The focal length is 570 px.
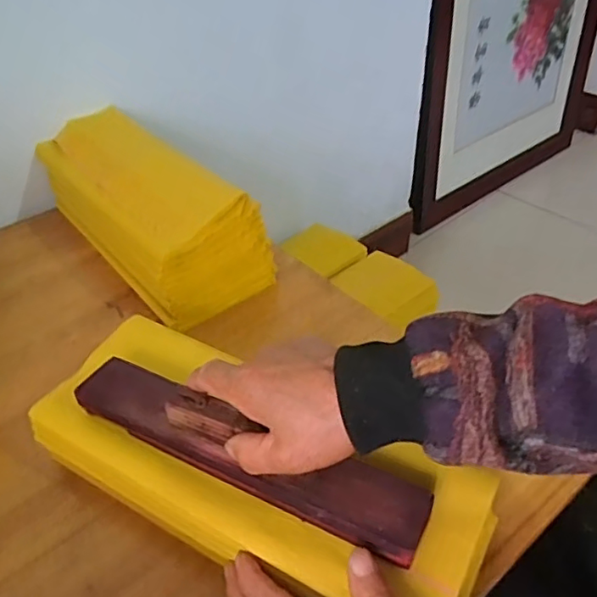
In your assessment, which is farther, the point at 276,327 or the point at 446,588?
the point at 276,327

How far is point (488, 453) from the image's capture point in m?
0.299

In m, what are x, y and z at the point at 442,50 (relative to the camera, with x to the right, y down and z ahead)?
(0.303, -0.522, 1.208)

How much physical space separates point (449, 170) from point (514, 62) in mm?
310

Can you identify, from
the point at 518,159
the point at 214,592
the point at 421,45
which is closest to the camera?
the point at 214,592

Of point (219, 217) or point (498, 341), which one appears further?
point (219, 217)

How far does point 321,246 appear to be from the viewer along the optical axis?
1.076 meters

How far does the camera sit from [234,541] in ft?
1.169

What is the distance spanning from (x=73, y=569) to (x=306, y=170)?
1.074m

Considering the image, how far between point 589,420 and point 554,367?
0.035m

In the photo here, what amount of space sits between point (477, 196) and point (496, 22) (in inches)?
17.22

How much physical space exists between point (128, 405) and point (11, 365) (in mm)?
211

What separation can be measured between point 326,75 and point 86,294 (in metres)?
0.816

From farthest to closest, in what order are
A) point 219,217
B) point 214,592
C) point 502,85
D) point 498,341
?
point 502,85, point 219,217, point 214,592, point 498,341

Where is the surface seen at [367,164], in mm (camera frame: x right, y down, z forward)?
(162, -312, 1341)

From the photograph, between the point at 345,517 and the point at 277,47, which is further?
the point at 277,47

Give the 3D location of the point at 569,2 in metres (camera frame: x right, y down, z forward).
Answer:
(0.685, -0.747, 1.450)

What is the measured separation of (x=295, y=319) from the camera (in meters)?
0.587

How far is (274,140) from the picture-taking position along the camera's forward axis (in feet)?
4.302

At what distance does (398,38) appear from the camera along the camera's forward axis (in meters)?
1.138

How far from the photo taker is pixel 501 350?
297mm

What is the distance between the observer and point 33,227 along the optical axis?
722mm

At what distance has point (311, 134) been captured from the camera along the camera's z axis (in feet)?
4.292
